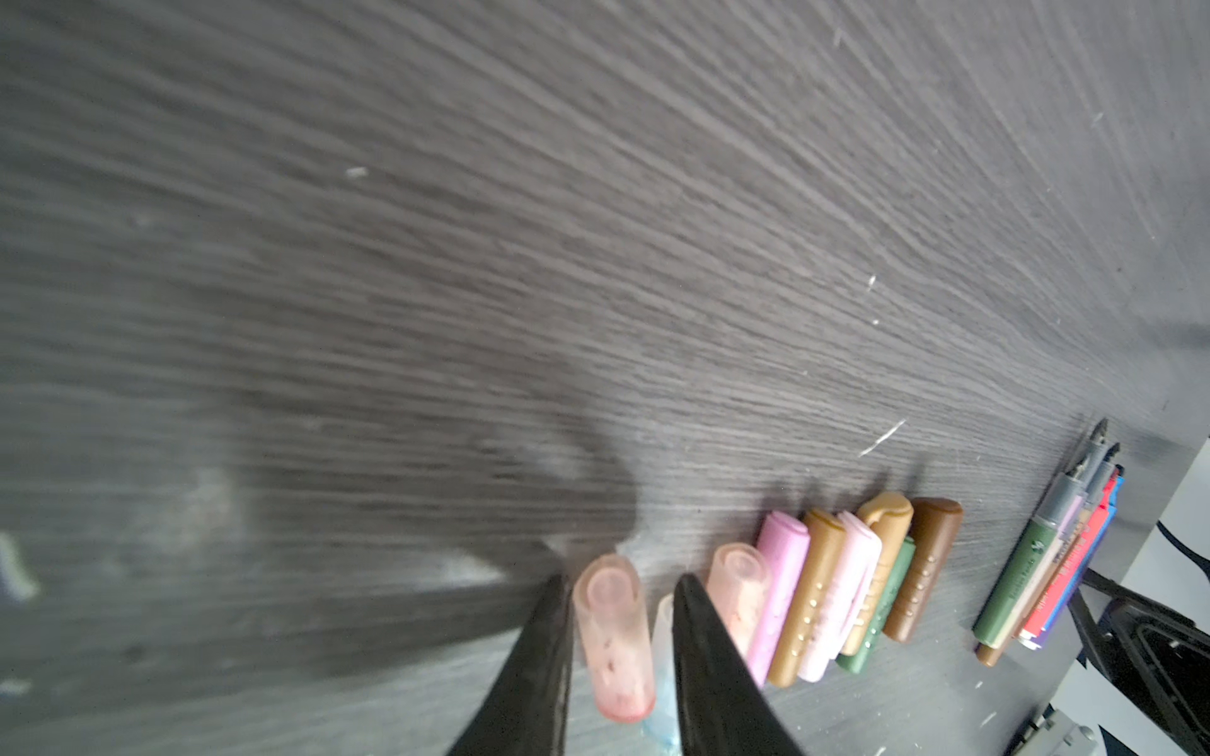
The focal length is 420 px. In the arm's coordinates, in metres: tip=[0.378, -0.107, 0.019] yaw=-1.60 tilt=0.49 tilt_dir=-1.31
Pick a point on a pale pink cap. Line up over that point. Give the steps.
Pale pink cap: pixel (612, 647)
Where the gripper would land: (616, 605)
Error right in the picture ~ -0.003 m
Error up in the picture ~ -0.007 m
Picture right, in the arm's axes = (cos(yaw), sin(yaw)) = (cos(-1.60), sin(-1.60)) = (-0.029, -1.000)
Picture up, in the arm's axes = (-sin(yaw), cos(yaw)) = (1.000, -0.029)
Move = error right * picture right + error up * picture up = -0.003 * (-0.029, -1.000) + (-0.007) * (1.000, -0.029) = (-0.007, 0.003) m
Goal = tip + move = (0.378, -0.107) + (-0.007, 0.003) = (0.371, -0.104) m
Length of the move = sqrt((-0.007)**2 + 0.003**2) = 0.008 m
Lined up before the move (within 0.02 m)? 0.008 < 0.02, so yes
